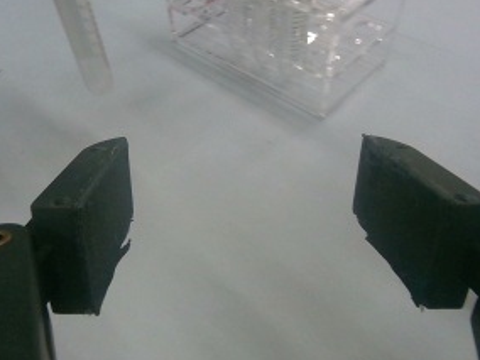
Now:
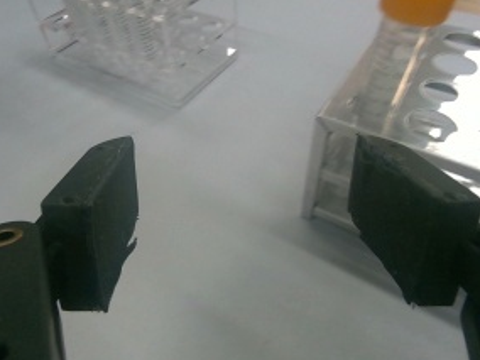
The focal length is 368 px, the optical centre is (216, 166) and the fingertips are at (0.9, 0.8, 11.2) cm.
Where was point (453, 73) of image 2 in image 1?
out of view
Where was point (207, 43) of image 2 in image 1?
[362, 48]
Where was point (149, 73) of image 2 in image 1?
[288, 74]
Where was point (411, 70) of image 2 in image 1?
out of view
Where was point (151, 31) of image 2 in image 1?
[304, 29]
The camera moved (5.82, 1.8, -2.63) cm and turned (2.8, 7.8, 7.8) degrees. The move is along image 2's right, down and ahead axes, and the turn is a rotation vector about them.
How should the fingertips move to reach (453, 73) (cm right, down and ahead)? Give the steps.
Same point in image 1: out of view, so can't triangulate
Depth by eye ≈ 16.1 cm
Right of the camera = (x − centre x) × depth / focal length = (453 − 216) × 16.1 / 368 = 10.4 cm
Down from the camera = (y − centre y) × depth / focal length = (73 − 166) × 16.1 / 368 = -4.1 cm
Offset = (right, down, depth) − fingertips = (10.4, -4.1, 16.1) − (0.9, 0.8, 11.2) = (9.5, -4.9, 4.9) cm
Would closing now pinch that exact spot? no
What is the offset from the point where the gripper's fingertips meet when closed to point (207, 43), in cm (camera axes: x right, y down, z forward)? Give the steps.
Same point in image 1: (362, 48)
Lens distortion: small
With the camera's turn undone = (362, 48) rotated by (-2.8, -7.8, -7.8) degrees = (290, 57)
Parallax in x = 290 − 207 = 83 px
Pixels from centre = 290 − 216 = 74 px
Depth = (focal length × move right − pixels from centre × move ahead) / parallax = (368 × 5.82 − 74 × (-2.63)) / 83 = (2141.76 − (-194.62)) / 83 = 2336.38 / 83 = 28.1 cm
Right of the camera = (x − centre x) × depth / focal length = (207 − 216) × 28.1 / 368 = -0.7 cm
Down from the camera = (y − centre y) × depth / focal length = (43 − 166) × 28.1 / 368 = -9.4 cm
Offset = (right, down, depth) − fingertips = (-0.7, -9.4, 28.1) − (0.9, 0.8, 11.2) = (-1.6, -10.2, 16.9) cm
Would closing now pinch that exact spot? no
